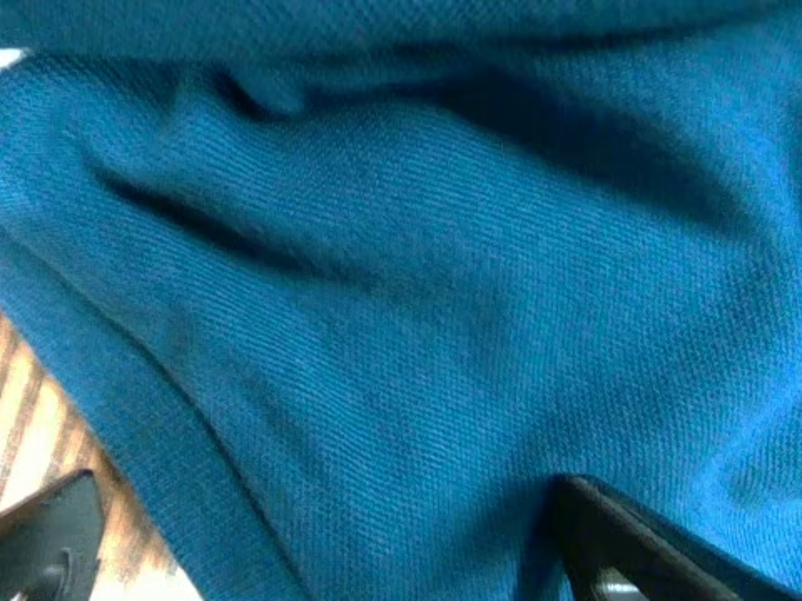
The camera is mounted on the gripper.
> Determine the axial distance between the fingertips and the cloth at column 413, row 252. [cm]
Approx. 0.9 centimetres.
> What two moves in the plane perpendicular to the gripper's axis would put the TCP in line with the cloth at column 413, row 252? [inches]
0.5 inches right and 1.7 inches up.
